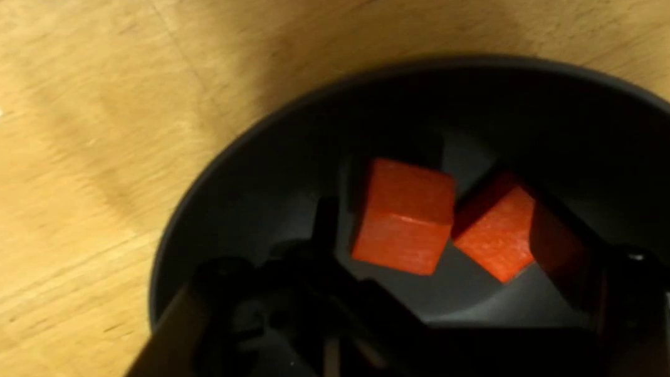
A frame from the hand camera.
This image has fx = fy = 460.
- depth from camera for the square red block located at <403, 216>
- 14.8 cm.
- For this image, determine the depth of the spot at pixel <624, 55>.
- 15.1 cm.
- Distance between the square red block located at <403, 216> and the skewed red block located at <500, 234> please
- 4.3 cm.
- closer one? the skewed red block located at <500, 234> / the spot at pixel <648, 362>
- The spot at pixel <648, 362>.
